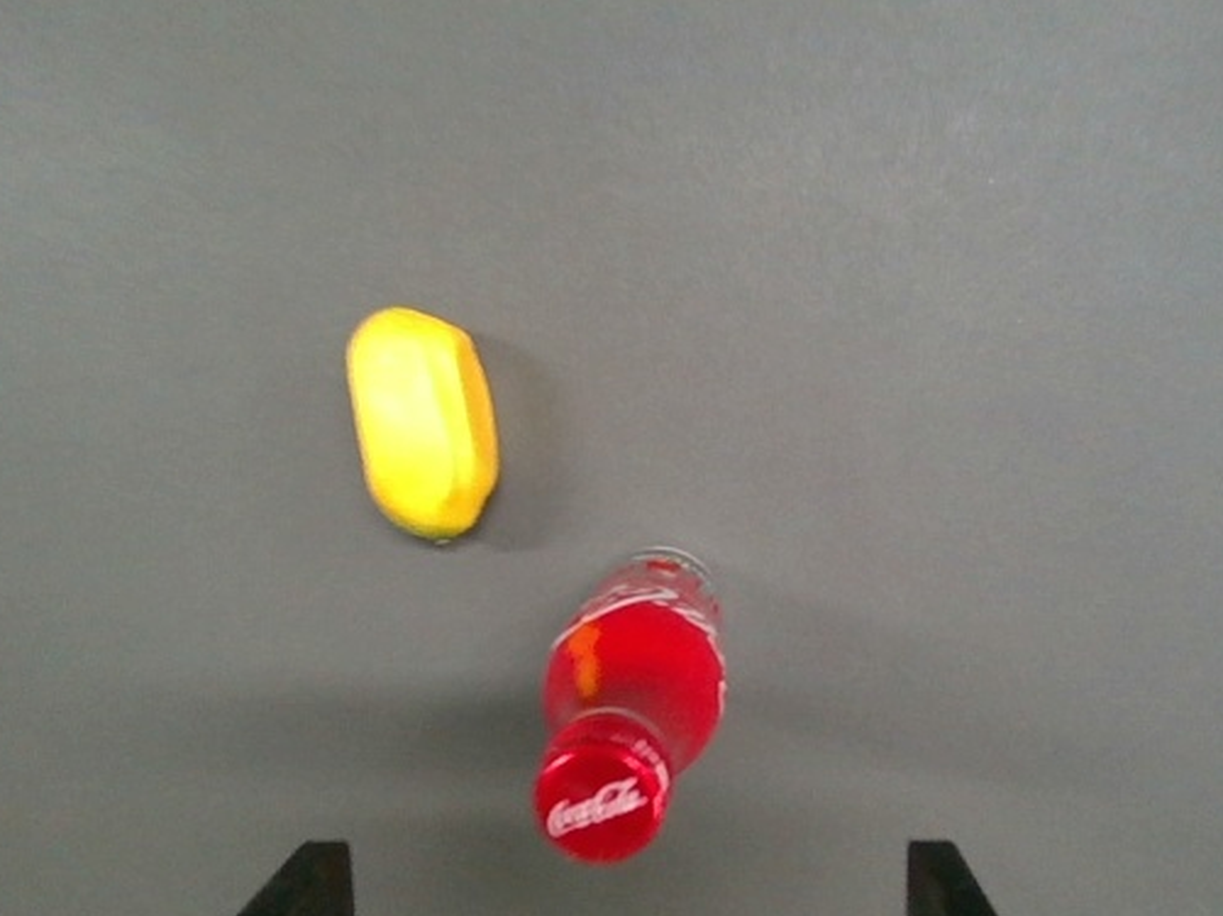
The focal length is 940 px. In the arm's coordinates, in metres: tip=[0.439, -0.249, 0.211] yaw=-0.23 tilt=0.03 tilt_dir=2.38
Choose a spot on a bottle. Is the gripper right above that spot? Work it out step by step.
Bottle: pixel (621, 743)
Spot straight below the gripper: (629, 800)
Error right in the picture ≈ -0.002 m
Error up in the picture ≈ 0.010 m
Picture right, in the arm's axes = (cos(yaw), sin(yaw)) = (cos(-0.23), sin(-0.23)) = (0.974, -0.228)
Picture up, in the arm's axes = (-sin(yaw), cos(yaw)) = (0.228, 0.974)
Move = error right × picture right + error up × picture up = -0.002 × (0.974, -0.228) + 0.010 × (0.228, 0.974) = (0.000, 0.010) m
Target = tip + move = (0.439, -0.249) + (0.000, 0.010) = (0.439, -0.239) m
Length of the move = √(0.000² + 0.010²) = 0.010 m
Lined up (within 0.02 m)? 0.010 < 0.02, so yes
